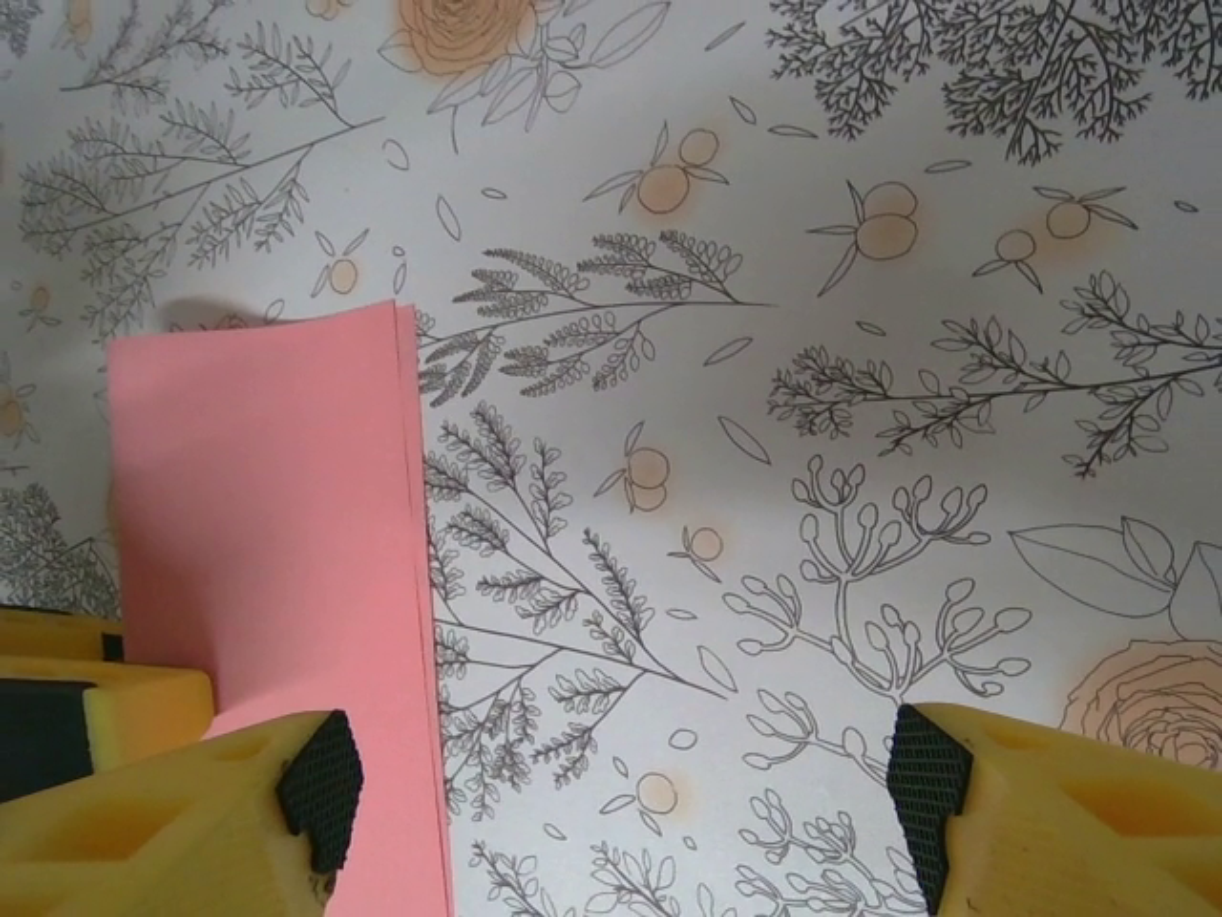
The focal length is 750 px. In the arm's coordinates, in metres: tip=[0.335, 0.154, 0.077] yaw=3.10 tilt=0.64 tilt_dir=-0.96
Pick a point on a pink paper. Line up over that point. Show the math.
Pink paper: pixel (270, 476)
Spot straight below the gripper: (751, 648)
Error right in the picture ≈ -0.131 m
Error up in the picture ≈ 0.038 m
Picture right, in the arm's axes = (cos(yaw), sin(yaw)) = (cos(3.10), sin(3.10)) = (-0.999, 0.042)
Picture up, in the arm's axes = (-sin(yaw), cos(yaw)) = (-0.042, -0.999)
Move = error right × picture right + error up × picture up = -0.131 × (-0.999, 0.042) + 0.038 × (-0.042, -0.999) = (0.129, -0.043) m
Goal = tip + move = (0.335, 0.154) + (0.129, -0.043) = (0.464, 0.111) m
Length of the move = √(0.129² + (-0.043)²) = 0.136 m
Already lined up (within 0.02 m)? 0.136 ≥ 0.02, so no
